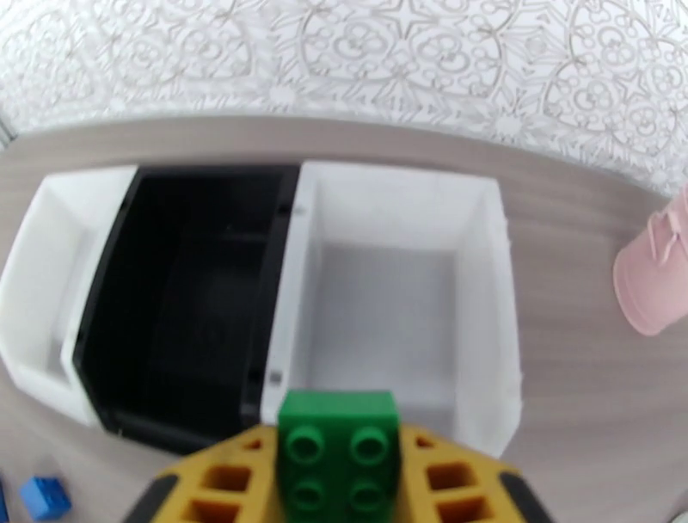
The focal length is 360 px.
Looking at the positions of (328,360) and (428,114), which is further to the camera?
(428,114)

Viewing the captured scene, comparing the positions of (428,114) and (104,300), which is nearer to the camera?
(104,300)

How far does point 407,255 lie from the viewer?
0.263 meters

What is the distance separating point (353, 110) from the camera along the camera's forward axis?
35.9cm

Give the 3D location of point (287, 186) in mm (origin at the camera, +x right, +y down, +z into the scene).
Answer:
(-30, -44, 200)

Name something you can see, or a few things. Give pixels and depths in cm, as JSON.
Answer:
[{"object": "green lego", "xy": [340, 456], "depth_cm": 7.9}]

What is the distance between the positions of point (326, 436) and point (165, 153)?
34.4cm

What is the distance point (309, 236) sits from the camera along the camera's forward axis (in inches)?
7.49

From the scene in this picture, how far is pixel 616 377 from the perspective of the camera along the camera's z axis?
0.701 ft

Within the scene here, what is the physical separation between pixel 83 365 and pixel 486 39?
38.8 cm

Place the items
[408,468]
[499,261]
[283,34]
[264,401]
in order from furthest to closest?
[283,34]
[499,261]
[264,401]
[408,468]

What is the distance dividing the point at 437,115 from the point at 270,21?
7.65 inches

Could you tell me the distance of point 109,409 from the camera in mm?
173

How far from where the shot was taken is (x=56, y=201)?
0.774 ft

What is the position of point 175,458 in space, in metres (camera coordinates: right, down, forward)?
(-0.115, 0.136, 0.202)

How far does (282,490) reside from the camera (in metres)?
0.076

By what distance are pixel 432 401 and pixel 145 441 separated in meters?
0.188

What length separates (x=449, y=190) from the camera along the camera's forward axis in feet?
0.674
